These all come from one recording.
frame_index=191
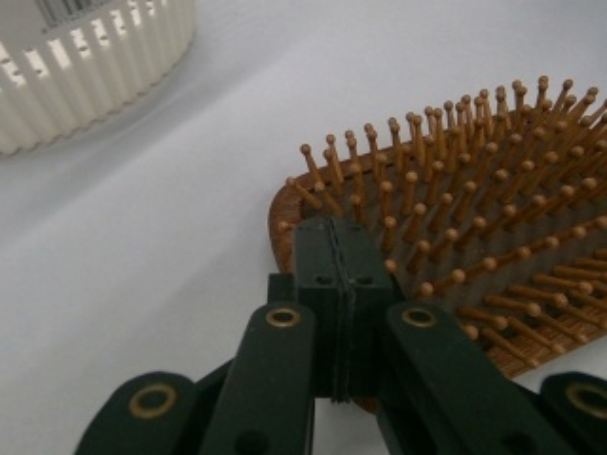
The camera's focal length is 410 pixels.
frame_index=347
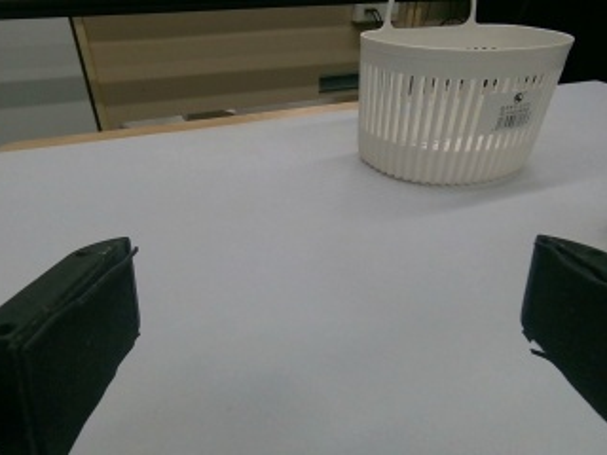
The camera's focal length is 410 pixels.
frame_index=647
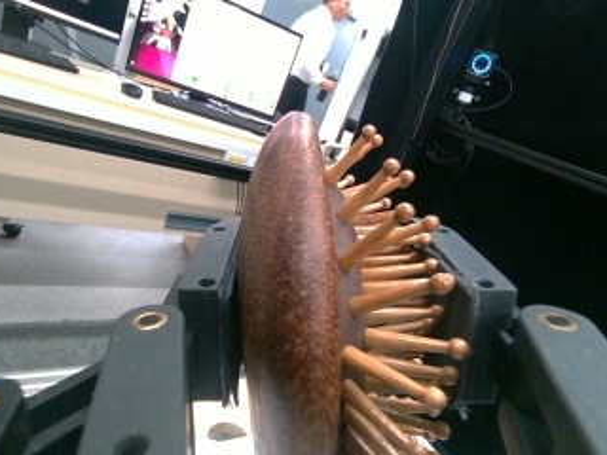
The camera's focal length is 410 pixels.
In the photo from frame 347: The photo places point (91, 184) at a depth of 325 millimeters.
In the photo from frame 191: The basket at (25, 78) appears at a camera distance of 134 millimeters.
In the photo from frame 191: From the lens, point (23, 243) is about 140 millimeters away.
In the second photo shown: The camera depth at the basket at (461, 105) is 288 millimeters.
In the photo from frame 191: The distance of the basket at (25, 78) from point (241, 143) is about 78 millimeters.
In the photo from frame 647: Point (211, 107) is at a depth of 1592 millimeters.
